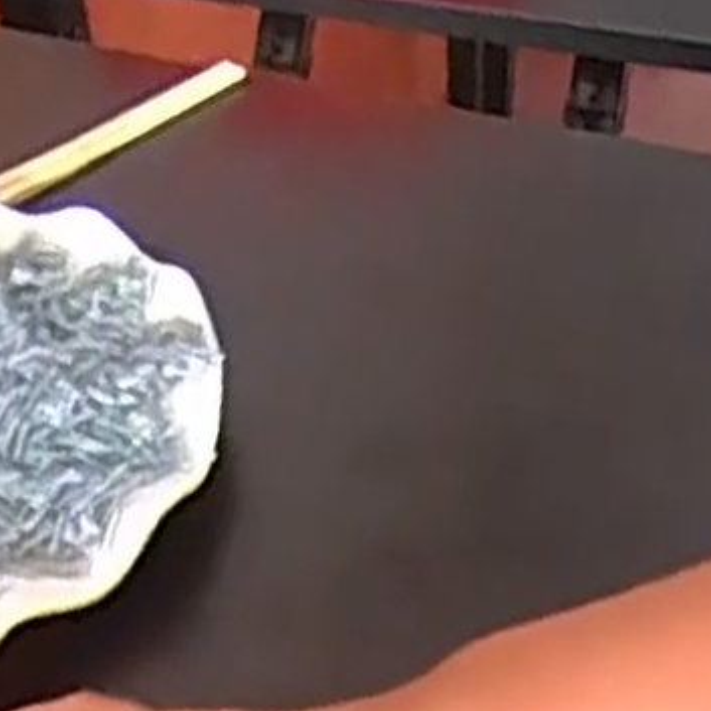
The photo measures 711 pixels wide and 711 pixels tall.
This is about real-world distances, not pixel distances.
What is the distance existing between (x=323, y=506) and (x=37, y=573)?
0.094 metres

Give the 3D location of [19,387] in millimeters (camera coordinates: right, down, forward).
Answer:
(-96, 9, 463)

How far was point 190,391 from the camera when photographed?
46.9 cm

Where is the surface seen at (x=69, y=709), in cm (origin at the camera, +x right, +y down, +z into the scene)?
(-7.0, 8.6, 39.6)

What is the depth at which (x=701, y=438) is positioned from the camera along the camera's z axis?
1.656 ft

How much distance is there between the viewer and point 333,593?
46.0 cm

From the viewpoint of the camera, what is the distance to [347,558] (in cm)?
47.2

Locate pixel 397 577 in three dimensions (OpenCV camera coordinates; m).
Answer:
(0.012, 0.064, 0.466)

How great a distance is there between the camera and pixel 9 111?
2.134 ft

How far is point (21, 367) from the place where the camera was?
1.531 ft

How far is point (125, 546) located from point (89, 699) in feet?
0.158

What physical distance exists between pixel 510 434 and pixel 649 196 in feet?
0.350

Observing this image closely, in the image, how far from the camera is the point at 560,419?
51.4 centimetres

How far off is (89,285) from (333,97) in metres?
0.163

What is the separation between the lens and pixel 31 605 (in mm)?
422

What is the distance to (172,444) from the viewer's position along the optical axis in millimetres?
459
